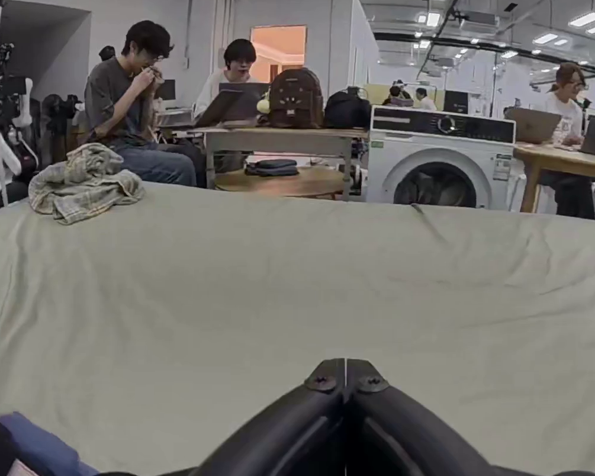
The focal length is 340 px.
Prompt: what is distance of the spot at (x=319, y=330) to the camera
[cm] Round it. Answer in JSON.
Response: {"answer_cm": 39}

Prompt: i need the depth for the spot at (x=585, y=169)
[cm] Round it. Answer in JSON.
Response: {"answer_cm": 98}

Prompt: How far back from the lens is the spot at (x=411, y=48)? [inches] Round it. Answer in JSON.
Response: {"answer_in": 254}

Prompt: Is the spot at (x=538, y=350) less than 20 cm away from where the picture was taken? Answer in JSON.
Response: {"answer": false}

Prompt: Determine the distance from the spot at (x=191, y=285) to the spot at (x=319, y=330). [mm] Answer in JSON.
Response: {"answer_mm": 209}

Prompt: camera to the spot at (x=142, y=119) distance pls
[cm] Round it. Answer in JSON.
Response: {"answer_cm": 153}

